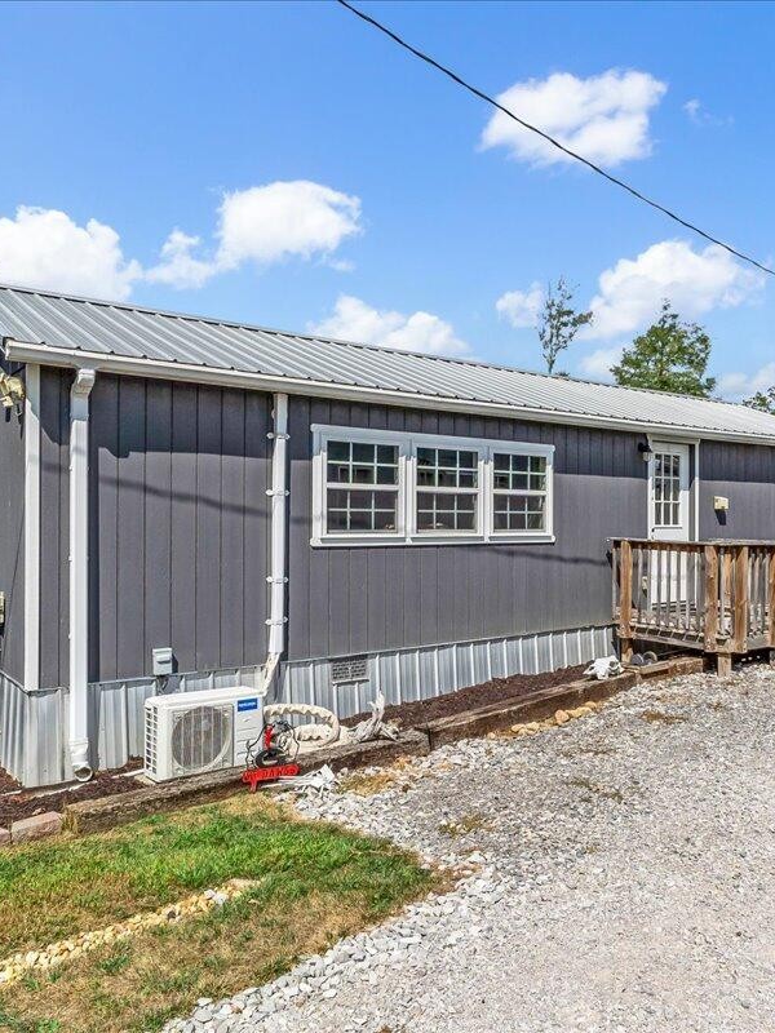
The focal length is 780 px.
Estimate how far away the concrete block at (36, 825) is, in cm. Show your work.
Opposite edges: (10, 832), (62, 821)
Actual size ≈ 30.4 cm
Apparent size = √((62 − 10)² + (832 − 821)²) = 53 px
Depth = focal length × actual size / apparent size = 780 × 30.4 / 53 = 447.4 cm
